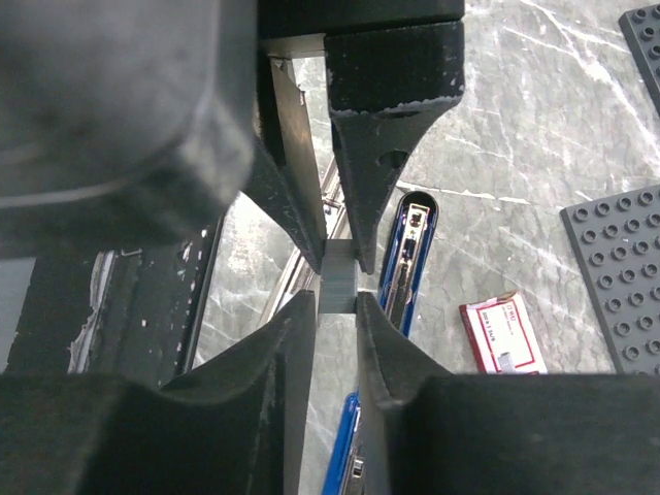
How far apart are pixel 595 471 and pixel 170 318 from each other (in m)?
0.31

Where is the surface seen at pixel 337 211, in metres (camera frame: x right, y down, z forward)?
(0.006, -0.025, 0.316)

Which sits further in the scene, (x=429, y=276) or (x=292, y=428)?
(x=429, y=276)

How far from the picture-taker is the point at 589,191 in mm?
314

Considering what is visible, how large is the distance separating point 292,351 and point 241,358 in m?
0.01

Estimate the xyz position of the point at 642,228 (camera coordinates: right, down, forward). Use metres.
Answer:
(0.217, -0.013, 0.298)

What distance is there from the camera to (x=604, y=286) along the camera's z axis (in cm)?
28.8

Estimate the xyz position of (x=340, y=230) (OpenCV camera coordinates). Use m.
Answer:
(0.008, -0.012, 0.314)

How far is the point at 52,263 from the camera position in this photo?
32.3 cm

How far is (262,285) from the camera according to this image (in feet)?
1.03

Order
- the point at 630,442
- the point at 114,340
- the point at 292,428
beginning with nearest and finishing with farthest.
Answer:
the point at 630,442 → the point at 292,428 → the point at 114,340

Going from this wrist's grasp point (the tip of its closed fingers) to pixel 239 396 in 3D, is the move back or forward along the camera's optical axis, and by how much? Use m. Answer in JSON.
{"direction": "back", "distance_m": 0.087}

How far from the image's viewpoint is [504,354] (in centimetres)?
28.3

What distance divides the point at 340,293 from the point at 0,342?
28.6 centimetres

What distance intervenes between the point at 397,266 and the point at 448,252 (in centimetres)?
4.9

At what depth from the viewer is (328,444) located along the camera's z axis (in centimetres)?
29.1

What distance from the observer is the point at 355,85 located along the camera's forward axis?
69 mm

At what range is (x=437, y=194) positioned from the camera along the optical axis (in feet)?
1.05

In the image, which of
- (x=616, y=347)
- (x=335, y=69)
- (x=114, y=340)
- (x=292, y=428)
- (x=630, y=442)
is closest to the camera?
(x=630, y=442)

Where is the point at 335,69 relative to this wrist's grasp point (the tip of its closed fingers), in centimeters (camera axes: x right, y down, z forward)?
(0.0, -4.5, -8.1)

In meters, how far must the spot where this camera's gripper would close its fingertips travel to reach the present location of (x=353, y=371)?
0.16

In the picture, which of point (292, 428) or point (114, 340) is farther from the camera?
point (114, 340)

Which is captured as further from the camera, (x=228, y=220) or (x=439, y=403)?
(x=228, y=220)

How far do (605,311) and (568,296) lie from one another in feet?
0.08

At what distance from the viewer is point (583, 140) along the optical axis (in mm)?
322

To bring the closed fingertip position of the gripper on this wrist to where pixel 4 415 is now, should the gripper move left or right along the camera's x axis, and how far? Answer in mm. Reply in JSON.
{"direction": "left", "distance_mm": 25}

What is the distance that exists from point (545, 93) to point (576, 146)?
0.05m
